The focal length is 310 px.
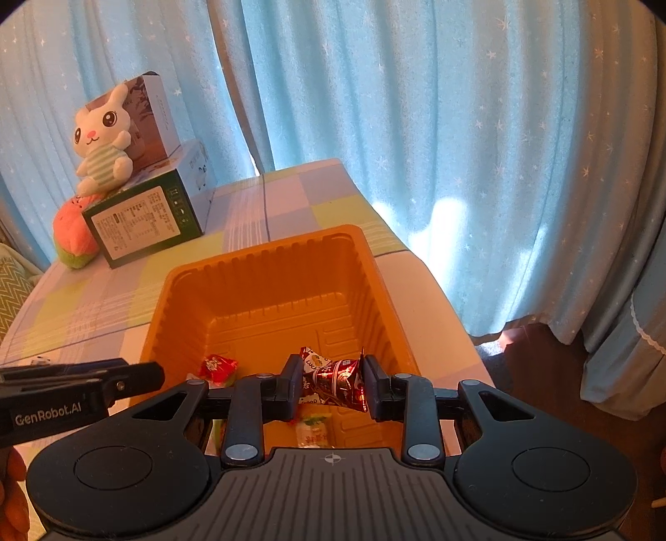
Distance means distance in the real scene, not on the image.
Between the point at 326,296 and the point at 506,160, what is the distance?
60.7cm

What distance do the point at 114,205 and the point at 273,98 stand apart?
1.424ft

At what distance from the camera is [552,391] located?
88.7cm

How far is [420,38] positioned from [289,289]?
1.879ft

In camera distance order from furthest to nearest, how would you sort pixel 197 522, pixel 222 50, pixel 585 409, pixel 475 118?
pixel 585 409 → pixel 475 118 → pixel 222 50 → pixel 197 522

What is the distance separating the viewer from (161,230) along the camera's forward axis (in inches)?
18.19

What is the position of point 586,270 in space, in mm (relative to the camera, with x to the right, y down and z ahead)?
(859, -61, 790)

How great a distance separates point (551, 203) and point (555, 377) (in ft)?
2.18

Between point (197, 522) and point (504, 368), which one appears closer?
point (197, 522)

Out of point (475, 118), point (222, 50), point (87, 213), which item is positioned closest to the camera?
point (87, 213)

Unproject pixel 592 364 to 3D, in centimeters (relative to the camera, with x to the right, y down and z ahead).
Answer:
(95.7, 27.9, 81.7)

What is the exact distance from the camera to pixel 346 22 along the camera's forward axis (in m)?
0.48

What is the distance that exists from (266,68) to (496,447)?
2.516 ft

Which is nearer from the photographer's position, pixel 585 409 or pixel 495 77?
pixel 495 77

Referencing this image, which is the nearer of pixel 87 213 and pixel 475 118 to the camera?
pixel 87 213

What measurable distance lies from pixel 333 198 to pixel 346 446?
0.40 metres

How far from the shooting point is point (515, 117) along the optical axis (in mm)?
550

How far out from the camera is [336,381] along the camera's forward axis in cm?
13.0

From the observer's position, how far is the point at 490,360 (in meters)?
1.04

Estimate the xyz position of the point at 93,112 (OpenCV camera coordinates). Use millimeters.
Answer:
(-410, -304, 356)

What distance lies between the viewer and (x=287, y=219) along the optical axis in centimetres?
48.0

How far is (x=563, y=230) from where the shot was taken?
77.1 cm

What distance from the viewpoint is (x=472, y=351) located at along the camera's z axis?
256mm
